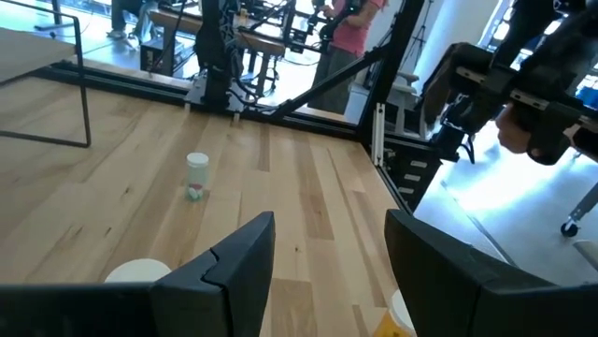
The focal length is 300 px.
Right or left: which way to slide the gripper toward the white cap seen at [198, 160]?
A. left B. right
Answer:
A.
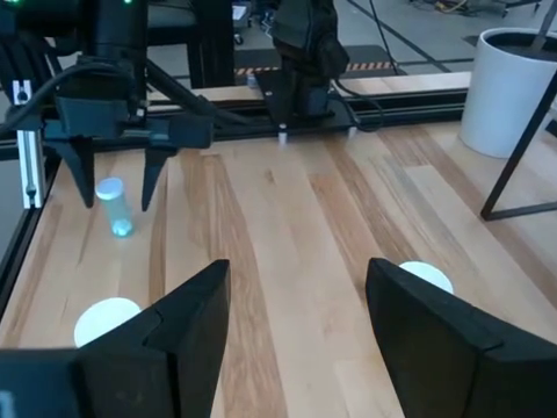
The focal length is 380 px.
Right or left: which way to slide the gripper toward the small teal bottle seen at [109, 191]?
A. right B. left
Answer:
B.
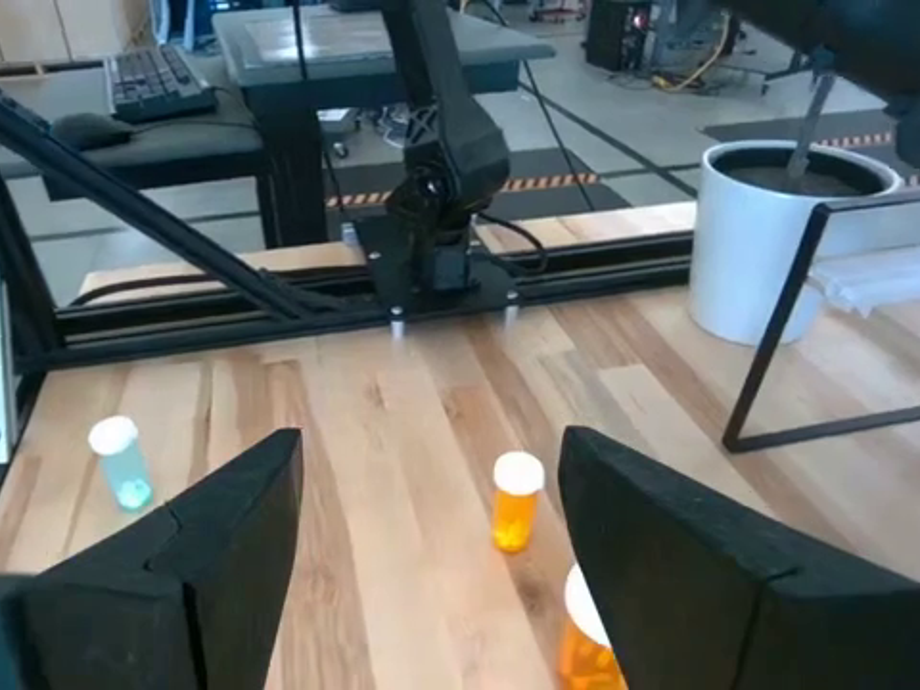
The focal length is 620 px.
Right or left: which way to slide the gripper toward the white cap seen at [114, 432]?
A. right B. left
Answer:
B.
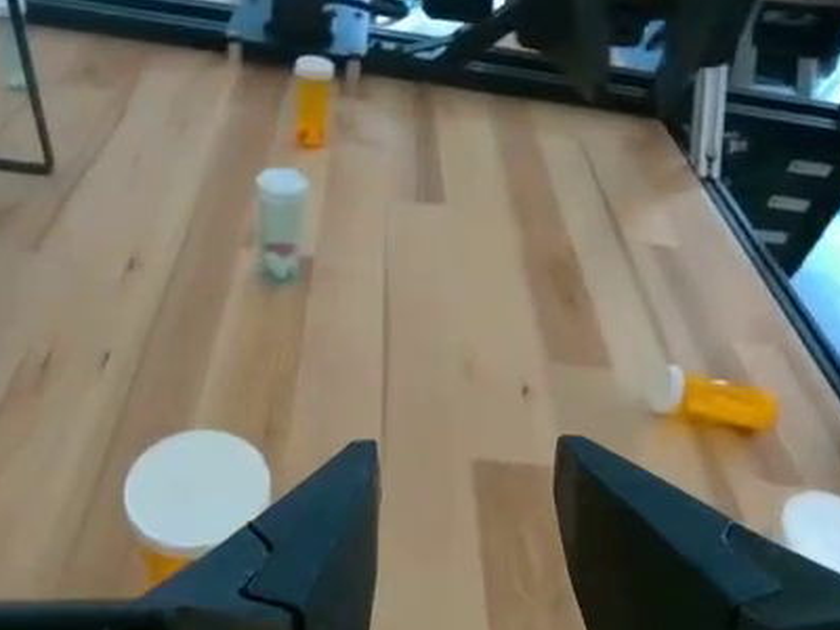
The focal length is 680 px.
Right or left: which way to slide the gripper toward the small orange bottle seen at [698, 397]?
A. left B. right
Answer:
B.
